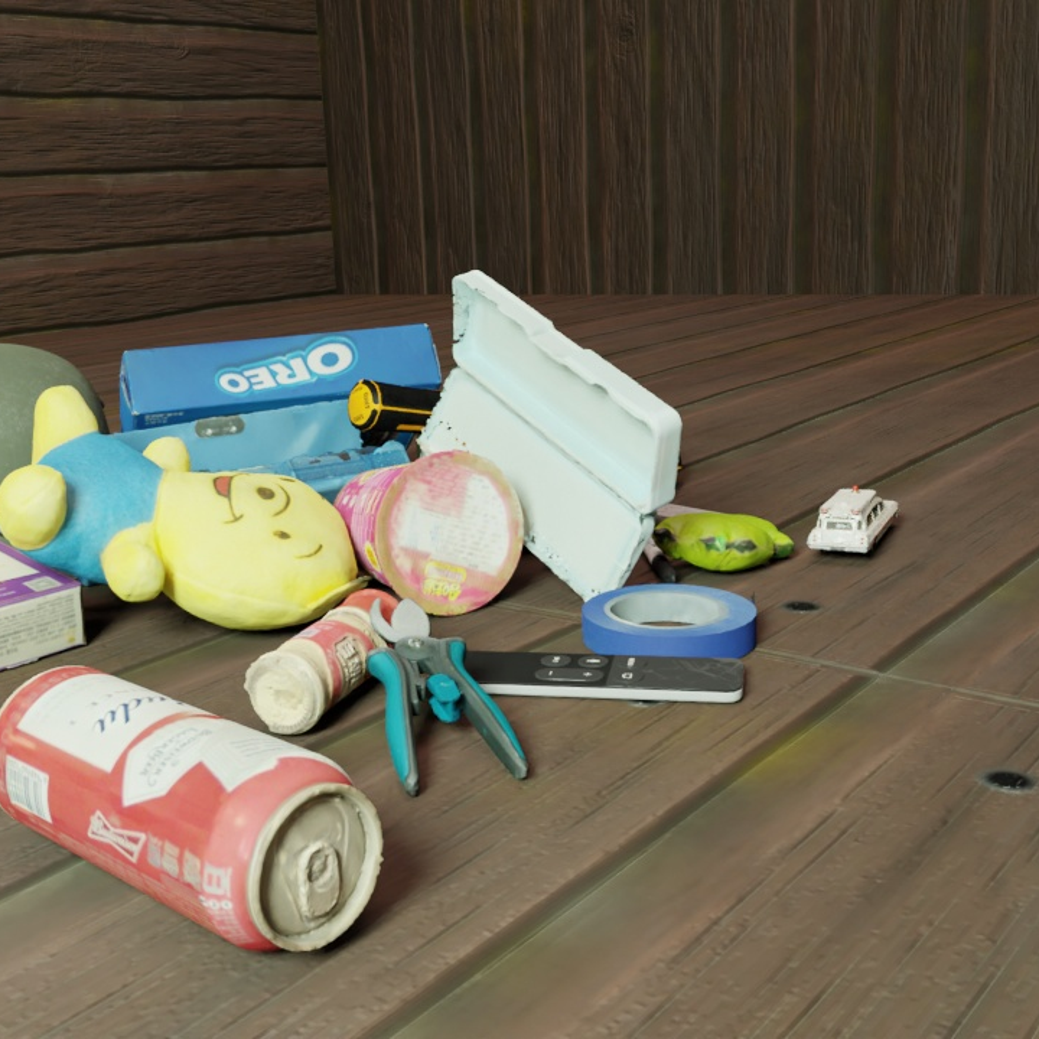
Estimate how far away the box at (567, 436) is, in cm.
79.8
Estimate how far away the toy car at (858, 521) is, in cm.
87.3
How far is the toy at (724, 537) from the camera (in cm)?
84.3
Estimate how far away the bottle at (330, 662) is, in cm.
65.5
